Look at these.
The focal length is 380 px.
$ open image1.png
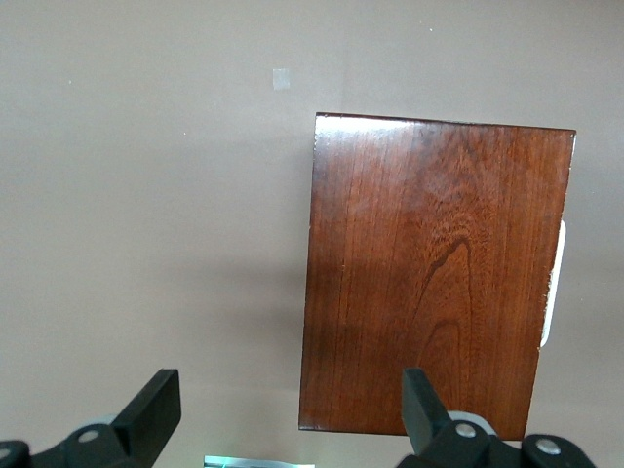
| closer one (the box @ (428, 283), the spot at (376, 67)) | the box @ (428, 283) |
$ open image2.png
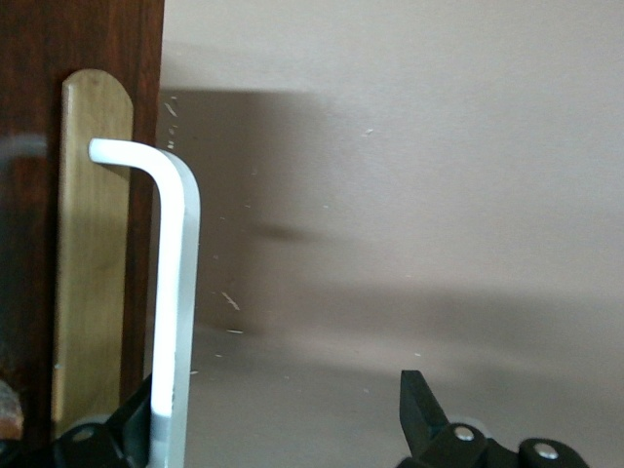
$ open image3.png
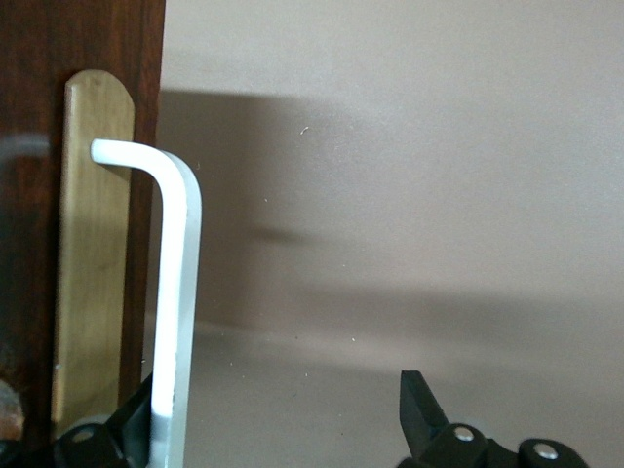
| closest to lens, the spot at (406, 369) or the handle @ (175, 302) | the handle @ (175, 302) |
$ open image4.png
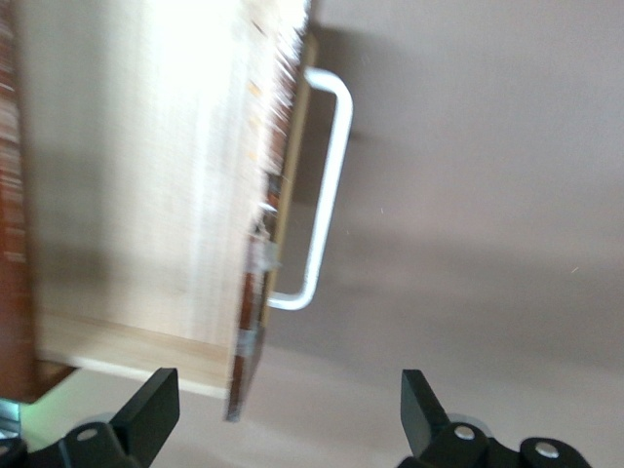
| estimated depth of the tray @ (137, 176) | 11.7 in |
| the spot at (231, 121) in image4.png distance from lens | 11.0 in |
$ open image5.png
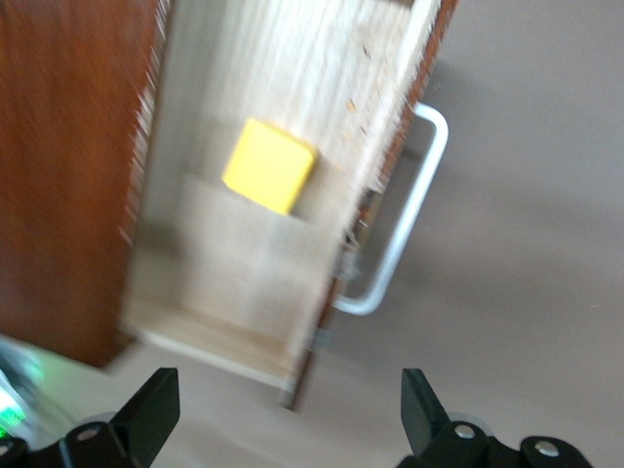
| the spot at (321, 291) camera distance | 10.6 in |
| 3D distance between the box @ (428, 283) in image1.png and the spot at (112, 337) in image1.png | 20.7 in |
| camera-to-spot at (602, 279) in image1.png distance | 23.8 in |
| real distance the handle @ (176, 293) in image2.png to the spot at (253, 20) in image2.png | 8.5 in |
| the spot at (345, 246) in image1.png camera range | 15.2 in |
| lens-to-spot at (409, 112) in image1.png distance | 22.2 in |
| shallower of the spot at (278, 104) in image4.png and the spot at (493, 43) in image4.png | the spot at (278, 104) in image4.png |
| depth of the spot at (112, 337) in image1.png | 24.6 in |
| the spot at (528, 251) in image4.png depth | 15.2 in |
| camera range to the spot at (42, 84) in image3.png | 4.3 in |
